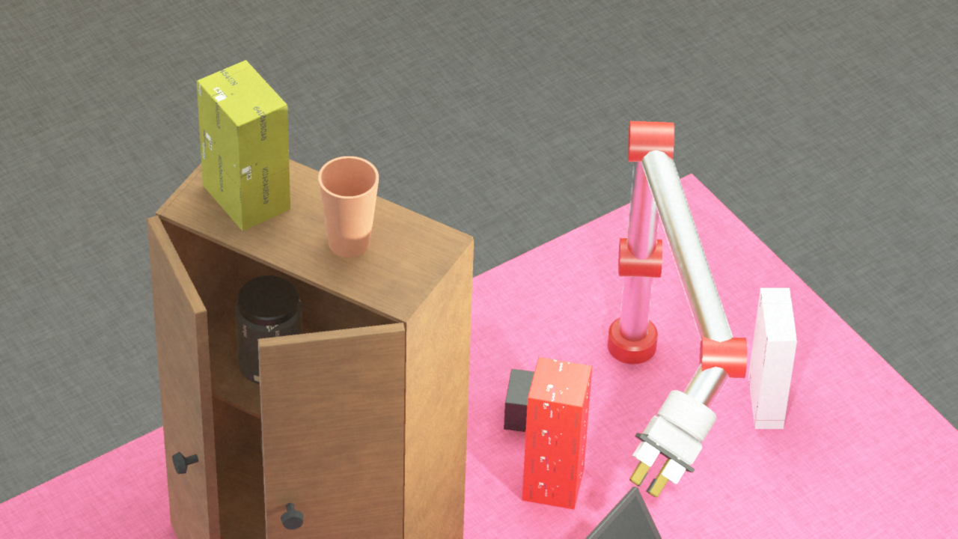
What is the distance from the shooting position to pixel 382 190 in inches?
204.01

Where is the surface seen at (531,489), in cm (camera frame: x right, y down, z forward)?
(7.0, 29.2, 388.7)

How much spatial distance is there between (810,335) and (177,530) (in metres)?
0.945

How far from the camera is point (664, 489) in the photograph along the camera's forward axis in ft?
12.887

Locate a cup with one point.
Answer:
(349, 203)

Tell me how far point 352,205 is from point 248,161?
0.438 feet

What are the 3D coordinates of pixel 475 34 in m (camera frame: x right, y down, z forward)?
(-0.006, -0.440, 5.476)

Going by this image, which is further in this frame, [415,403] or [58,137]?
[58,137]

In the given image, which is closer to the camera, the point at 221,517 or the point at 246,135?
the point at 246,135

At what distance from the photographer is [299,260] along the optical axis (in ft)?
11.187

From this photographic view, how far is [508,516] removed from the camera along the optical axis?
388.9 centimetres

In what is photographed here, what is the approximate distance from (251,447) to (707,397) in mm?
640

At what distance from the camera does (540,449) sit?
382.5 cm

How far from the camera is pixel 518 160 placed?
5.244 meters

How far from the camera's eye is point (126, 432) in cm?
477.8

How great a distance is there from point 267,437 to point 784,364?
817 mm

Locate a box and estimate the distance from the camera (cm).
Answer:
(772,358), 390.1 cm

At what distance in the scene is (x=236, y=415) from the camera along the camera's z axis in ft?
12.775

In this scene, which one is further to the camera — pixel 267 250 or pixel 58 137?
pixel 58 137
